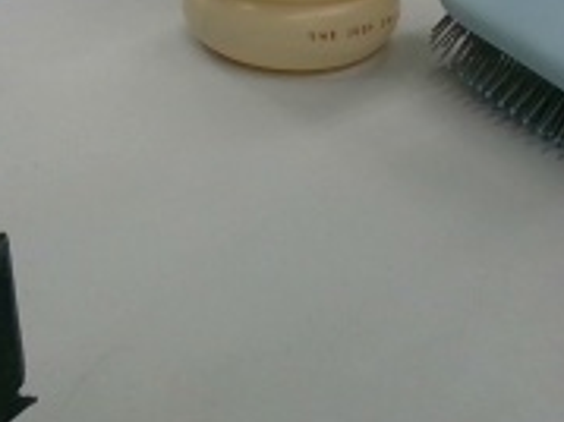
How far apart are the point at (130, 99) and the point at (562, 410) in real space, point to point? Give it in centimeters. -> As the crow flies, the point at (130, 99) to the point at (562, 410) is 20.1 centimeters.
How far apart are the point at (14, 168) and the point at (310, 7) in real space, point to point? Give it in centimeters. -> As the crow flies, the point at (14, 168) to the point at (310, 7) is 13.6 centimeters.
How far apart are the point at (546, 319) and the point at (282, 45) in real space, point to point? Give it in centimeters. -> As the crow flies, the point at (546, 319) to the point at (282, 45) is 15.9 centimeters.
